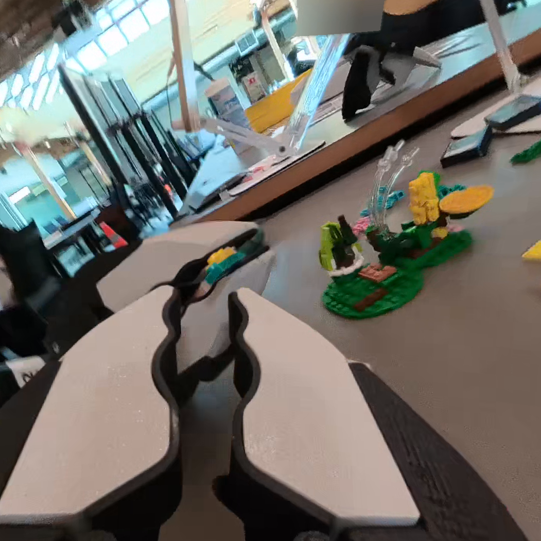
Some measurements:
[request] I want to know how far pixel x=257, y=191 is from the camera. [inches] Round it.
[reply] 26 in
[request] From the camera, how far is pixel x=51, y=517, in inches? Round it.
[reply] 2 in
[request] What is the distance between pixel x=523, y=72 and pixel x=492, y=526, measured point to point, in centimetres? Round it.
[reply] 75 cm
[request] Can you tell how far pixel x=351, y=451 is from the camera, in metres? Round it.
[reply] 0.07 m
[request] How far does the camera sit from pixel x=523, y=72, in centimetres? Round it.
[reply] 68 cm
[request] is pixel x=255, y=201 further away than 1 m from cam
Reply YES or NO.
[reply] NO
